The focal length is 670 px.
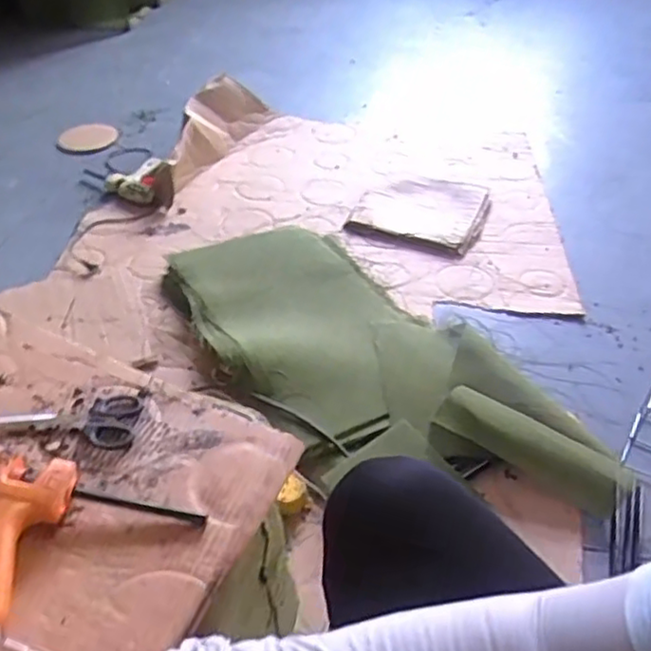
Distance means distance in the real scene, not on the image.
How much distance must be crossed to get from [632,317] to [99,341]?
101.4 cm

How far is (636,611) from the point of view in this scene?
1.027 ft

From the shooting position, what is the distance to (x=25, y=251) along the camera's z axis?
4.899 ft

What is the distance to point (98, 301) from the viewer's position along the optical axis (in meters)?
1.304

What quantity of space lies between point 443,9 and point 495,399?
1845mm

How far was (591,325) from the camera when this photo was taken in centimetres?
128.7

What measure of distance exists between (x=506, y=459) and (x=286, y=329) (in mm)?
424

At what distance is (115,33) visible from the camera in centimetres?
239.2

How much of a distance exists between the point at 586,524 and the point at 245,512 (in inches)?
23.72

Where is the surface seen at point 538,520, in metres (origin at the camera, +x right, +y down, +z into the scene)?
(0.311, 0.285, 0.983)

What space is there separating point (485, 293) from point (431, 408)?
0.350m

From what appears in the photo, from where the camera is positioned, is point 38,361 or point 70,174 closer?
point 38,361

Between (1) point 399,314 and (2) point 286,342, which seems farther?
(1) point 399,314

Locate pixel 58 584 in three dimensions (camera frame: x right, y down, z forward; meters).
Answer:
(-0.223, 0.216, 0.562)

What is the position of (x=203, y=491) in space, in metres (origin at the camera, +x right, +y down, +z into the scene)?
(-0.112, 0.152, 0.619)

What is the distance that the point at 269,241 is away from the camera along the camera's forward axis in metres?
1.400

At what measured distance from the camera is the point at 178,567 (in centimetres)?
56.6

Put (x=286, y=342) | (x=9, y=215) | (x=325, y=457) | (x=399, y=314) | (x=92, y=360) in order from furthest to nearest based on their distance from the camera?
(x=9, y=215) > (x=399, y=314) > (x=286, y=342) > (x=325, y=457) > (x=92, y=360)

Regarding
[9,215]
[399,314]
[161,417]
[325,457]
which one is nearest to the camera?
[161,417]

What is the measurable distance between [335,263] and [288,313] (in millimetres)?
178

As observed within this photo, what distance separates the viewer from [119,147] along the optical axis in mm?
1768

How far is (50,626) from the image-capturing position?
538mm

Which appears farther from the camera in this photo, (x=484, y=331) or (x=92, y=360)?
(x=484, y=331)
